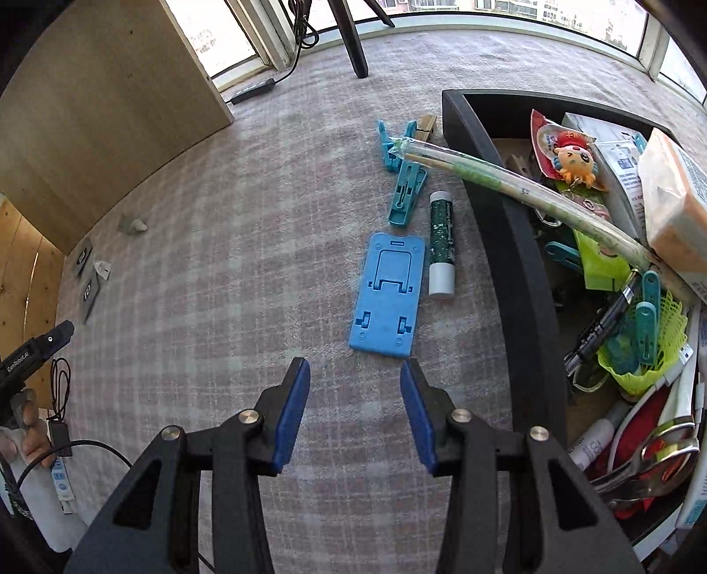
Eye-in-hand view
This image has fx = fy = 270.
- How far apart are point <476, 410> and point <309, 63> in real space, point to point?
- About 438 millimeters apart.
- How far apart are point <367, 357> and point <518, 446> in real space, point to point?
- About 104 millimeters apart.
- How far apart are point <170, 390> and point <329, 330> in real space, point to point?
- About 156 millimeters apart.
